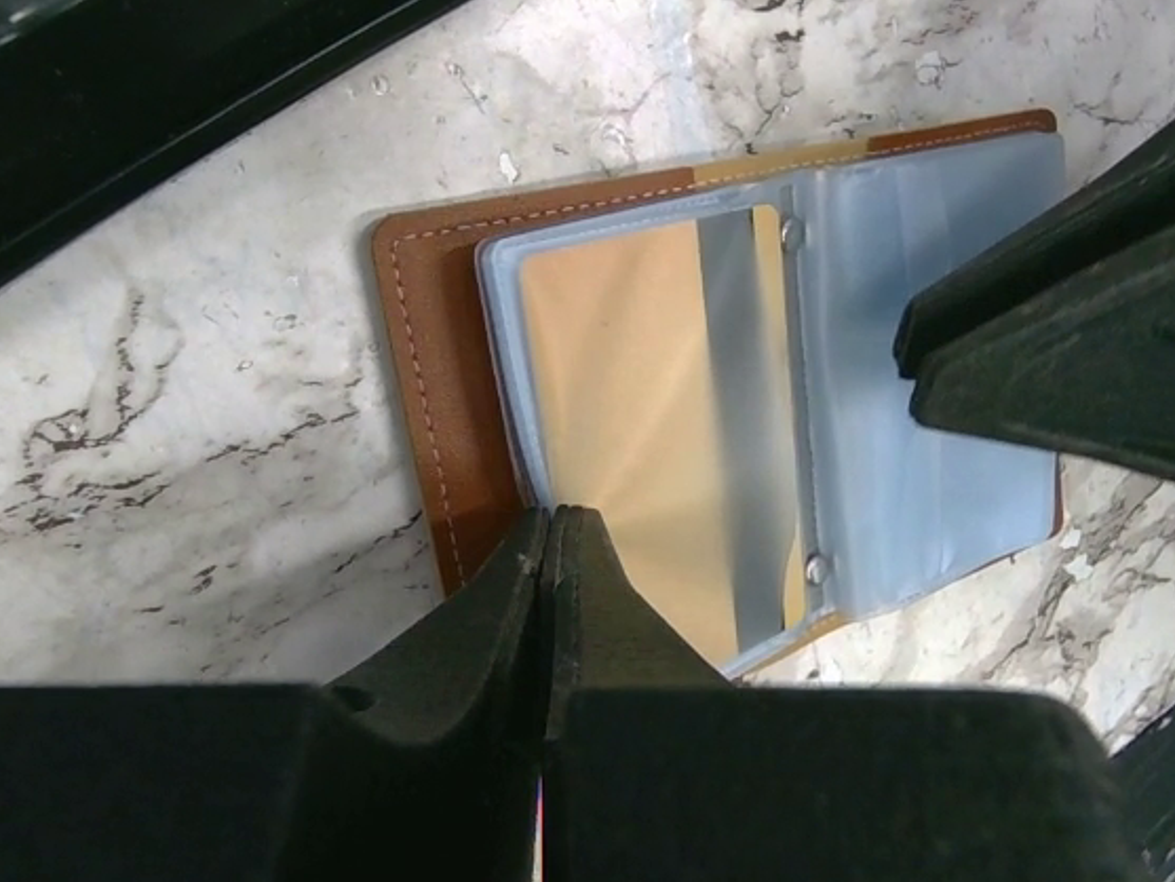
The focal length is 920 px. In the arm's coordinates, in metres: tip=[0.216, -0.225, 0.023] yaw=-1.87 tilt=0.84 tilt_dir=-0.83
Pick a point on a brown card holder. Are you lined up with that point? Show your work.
Brown card holder: at (425, 241)
Spot straight below the gripper: (517, 505)
Offset right in the picture ~ -0.016 m
Offset up in the picture ~ 0.045 m
Picture right, in the arm's axes = (cos(yaw), sin(yaw)) = (cos(-1.87), sin(-1.87)) = (-0.295, -0.956)
Picture up, in the arm's axes = (-sin(yaw), cos(yaw)) = (0.956, -0.295)
Move = offset right * picture right + offset up * picture up = -0.016 * (-0.295, -0.956) + 0.045 * (0.956, -0.295) = (0.048, 0.002) m
Goal = tip + move = (0.216, -0.225) + (0.048, 0.002) = (0.264, -0.223) m
Distance to move = sqrt(0.048**2 + 0.002**2) = 0.048 m
Lined up (within 0.02 m)? 0.048 >= 0.02, so no
